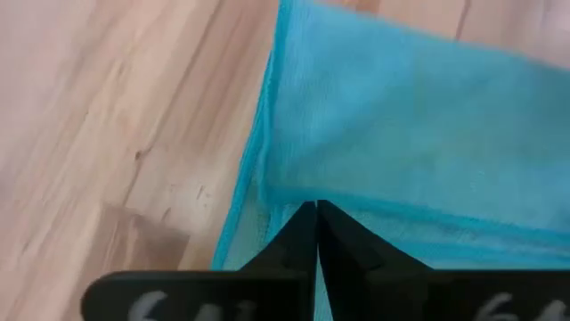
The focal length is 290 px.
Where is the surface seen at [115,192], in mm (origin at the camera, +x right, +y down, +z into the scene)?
(-75, 13, 124)

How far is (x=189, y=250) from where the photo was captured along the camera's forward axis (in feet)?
0.402

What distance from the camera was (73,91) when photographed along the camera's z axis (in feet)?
0.427

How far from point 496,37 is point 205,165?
0.165 m

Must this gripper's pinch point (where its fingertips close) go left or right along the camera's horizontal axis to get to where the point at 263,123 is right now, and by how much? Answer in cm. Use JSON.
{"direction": "left", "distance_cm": 2.1}

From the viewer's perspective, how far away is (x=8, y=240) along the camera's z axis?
0.117 m

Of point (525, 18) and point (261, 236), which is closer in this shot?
point (261, 236)

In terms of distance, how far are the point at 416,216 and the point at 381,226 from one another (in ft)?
0.054

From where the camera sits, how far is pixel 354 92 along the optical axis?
134mm

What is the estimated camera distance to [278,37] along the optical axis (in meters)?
0.140

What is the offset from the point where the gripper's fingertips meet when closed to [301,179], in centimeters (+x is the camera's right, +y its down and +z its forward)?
(-0.4, -1.2, 1.7)

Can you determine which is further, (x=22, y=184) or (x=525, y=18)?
(x=525, y=18)

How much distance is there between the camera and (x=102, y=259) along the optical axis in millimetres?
119

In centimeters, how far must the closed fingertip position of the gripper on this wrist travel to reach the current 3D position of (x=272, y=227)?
2.3

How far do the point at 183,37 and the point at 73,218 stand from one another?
0.312 ft

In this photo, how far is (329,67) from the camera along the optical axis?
13.6cm

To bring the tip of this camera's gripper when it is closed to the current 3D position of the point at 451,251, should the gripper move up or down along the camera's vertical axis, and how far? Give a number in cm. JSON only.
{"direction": "down", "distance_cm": 2.0}

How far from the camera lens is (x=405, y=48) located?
14.1cm

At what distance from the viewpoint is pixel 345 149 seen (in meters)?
0.129

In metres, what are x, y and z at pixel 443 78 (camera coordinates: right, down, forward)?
(0.076, -0.042, 0.140)

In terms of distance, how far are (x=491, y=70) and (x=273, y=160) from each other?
11.9 centimetres

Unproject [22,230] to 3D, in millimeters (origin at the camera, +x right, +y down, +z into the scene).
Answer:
(-110, 28, 119)

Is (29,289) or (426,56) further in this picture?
(426,56)

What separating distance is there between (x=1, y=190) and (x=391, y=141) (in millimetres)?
170

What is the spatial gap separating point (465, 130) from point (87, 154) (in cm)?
17.3
